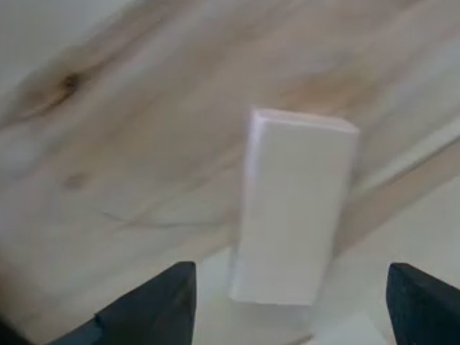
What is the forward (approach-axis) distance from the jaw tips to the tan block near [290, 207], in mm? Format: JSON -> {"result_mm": 48}
